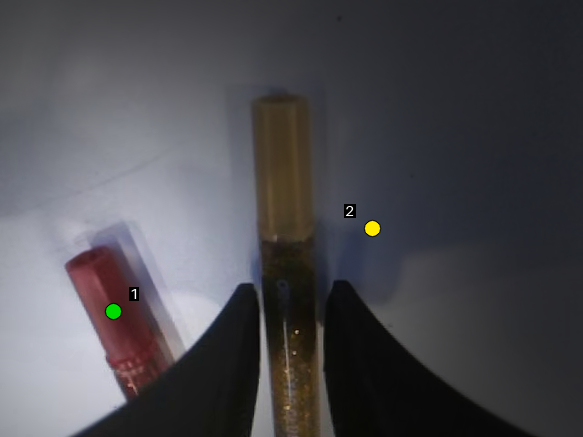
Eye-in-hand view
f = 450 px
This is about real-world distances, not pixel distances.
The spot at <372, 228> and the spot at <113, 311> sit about 71 mm from each other.
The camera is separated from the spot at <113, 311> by 119 mm.
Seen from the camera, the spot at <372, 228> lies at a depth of 113 mm.
